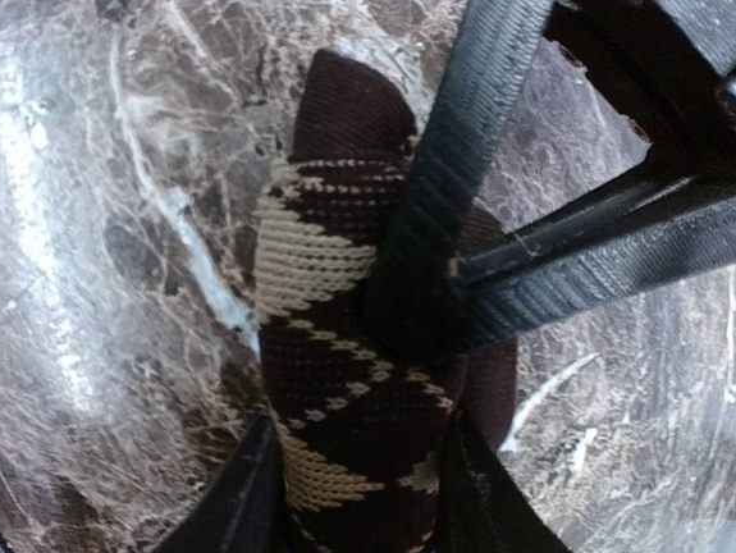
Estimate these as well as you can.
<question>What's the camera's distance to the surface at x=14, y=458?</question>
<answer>2.6 inches, roughly.</answer>
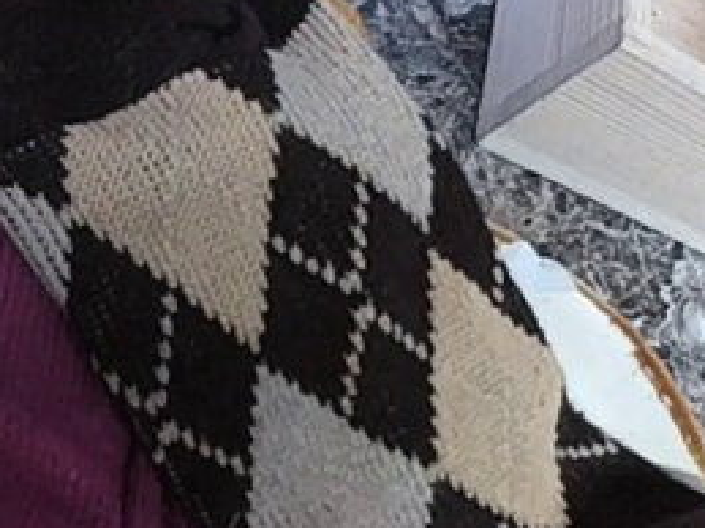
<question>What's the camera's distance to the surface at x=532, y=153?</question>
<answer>8.2 inches, roughly.</answer>
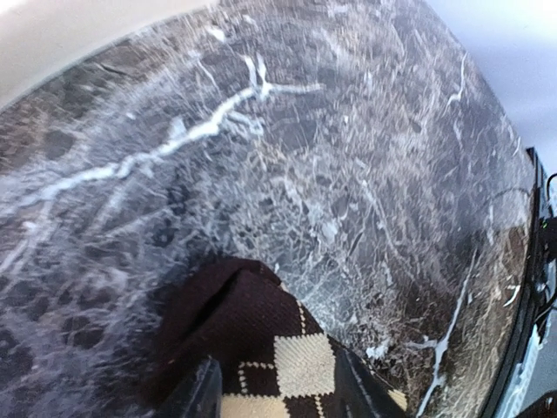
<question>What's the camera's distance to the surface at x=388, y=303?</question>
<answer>6.6 inches, roughly.</answer>
